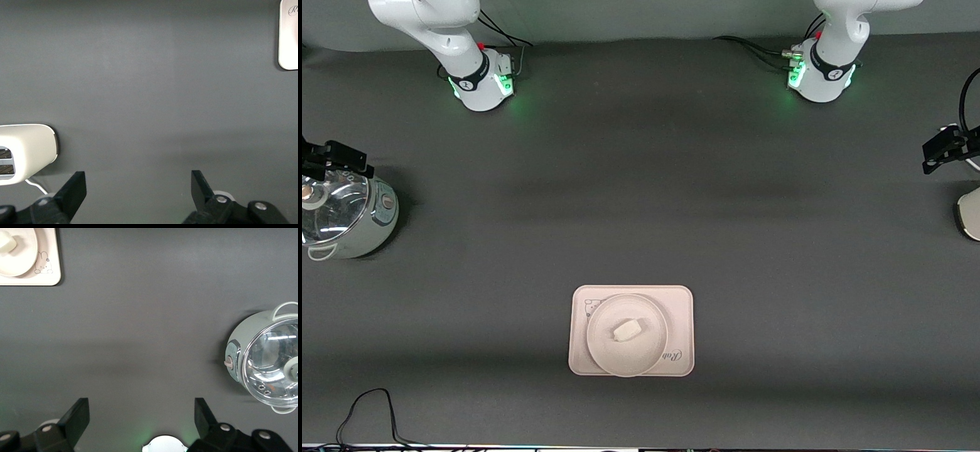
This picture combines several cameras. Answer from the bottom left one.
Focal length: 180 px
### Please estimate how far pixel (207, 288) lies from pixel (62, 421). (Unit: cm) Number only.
51.7

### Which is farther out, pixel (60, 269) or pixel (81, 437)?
pixel (81, 437)

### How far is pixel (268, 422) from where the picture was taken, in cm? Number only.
64.3

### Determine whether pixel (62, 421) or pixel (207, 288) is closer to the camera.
pixel (62, 421)

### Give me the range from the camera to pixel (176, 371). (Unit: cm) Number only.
61.5

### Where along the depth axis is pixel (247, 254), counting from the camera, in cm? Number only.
49.9

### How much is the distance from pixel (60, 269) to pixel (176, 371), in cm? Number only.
49.2

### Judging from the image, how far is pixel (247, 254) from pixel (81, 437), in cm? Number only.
87.3

